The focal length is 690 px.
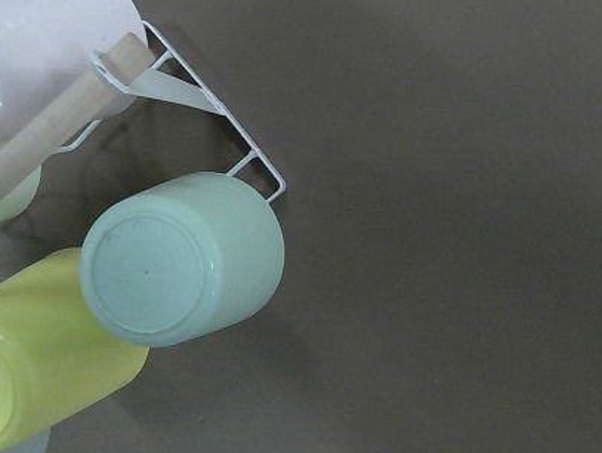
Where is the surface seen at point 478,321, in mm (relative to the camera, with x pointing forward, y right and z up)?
(404, 102, -54)

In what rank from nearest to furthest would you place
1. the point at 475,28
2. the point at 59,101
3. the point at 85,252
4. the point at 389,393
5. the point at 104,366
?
the point at 59,101, the point at 85,252, the point at 104,366, the point at 475,28, the point at 389,393

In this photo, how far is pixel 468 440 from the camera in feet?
1.350

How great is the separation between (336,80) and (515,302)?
164 mm

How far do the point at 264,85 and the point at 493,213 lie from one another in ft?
0.499

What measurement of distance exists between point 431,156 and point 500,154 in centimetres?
3.9

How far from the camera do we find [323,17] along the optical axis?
39.7cm

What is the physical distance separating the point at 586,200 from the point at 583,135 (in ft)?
0.120

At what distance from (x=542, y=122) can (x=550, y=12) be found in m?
0.061

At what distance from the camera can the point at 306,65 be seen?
40.0 cm

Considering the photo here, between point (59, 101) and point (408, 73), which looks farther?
point (408, 73)

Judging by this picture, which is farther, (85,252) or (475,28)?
(475,28)

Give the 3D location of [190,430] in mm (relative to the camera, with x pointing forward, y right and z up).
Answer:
(428, -68, -124)

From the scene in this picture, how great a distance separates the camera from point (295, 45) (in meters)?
0.400

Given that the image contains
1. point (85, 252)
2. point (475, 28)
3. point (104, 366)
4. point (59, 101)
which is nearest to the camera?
point (59, 101)

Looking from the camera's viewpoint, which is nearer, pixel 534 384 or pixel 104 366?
pixel 104 366

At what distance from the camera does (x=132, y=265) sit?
25.5 cm

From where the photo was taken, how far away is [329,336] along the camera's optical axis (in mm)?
414

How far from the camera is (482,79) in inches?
15.40

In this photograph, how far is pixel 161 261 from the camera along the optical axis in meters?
0.253

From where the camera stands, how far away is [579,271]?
39.6cm

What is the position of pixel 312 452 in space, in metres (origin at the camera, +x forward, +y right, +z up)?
(0.422, 0.007, -0.135)

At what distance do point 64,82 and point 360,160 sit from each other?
183 mm
